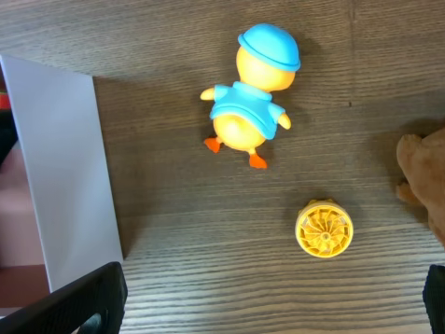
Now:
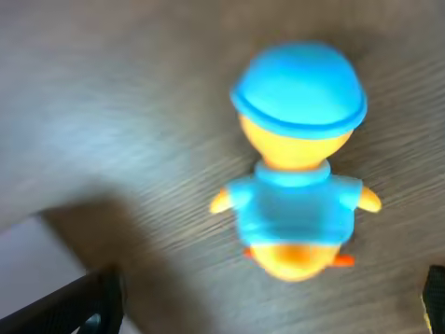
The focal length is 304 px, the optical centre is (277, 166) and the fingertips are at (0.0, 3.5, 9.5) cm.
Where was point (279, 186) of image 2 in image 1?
[243, 92]
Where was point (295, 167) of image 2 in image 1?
[255, 84]
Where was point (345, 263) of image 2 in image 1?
[260, 165]
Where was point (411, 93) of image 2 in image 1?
[326, 82]
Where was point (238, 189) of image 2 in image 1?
[220, 87]
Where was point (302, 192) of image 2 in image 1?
[253, 100]
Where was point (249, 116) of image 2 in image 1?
[244, 46]
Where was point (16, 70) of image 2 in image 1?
out of view
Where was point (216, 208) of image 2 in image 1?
[204, 96]
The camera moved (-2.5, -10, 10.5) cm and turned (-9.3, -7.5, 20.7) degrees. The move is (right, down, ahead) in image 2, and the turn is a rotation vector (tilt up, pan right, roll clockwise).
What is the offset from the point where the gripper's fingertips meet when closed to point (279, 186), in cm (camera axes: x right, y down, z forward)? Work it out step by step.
Same point in image 1: (243, 92)
Lens distortion: small
Without the rotation = (243, 92) rotated by (9.3, 7.5, -20.7) degrees = (248, 50)
Parallax in y = 50 - 186 = -136 px
Pixels from centre = 50 - 166 = -116 px
Depth = (focal length * move down - pixels from centre * move ahead) / parallax = (304 * (-10) - (-116) * 10.5) / (-136) = (-3040 - (-1218)) / (-136) = -1822 / (-136) = 13.4 cm
Right of the camera = (x - centre x) * depth / focal length = (279 - 277) * 13.4 / 304 = 0.1 cm
Down from the camera = (y - centre y) * depth / focal length = (186 - 166) * 13.4 / 304 = 0.9 cm
Offset = (right, down, depth) - fingertips = (0.1, 0.9, 13.4) - (0.0, 3.5, 9.5) = (0.1, -2.6, 3.9) cm
If I closed now, would that point be between the fingertips? no
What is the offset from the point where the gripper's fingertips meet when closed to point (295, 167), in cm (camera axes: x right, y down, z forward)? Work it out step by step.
Same point in image 1: (255, 84)
Lens distortion: small
Without the rotation = (255, 84) rotated by (9.3, 7.5, -20.7) degrees = (256, 37)
Parallax in y = 37 - 167 = -130 px
Pixels from centre = 37 - 166 = -129 px
Depth = (focal length * move down - pixels from centre * move ahead) / parallax = (304 * (-10) - (-129) * 10.5) / (-130) = (-3040 - (-1354.5)) / (-130) = -1685.5 / (-130) = 13.0 cm
Right of the camera = (x - centre x) * depth / focal length = (295 - 277) * 13.0 / 304 = 0.8 cm
Down from the camera = (y - centre y) * depth / focal length = (167 - 166) * 13.0 / 304 = 0.0 cm
Offset = (right, down, depth) - fingertips = (0.8, 0.0, 13.0) - (0.0, 3.5, 9.5) = (0.8, -3.5, 3.5) cm
If I closed now, would that point be between the fingertips? no
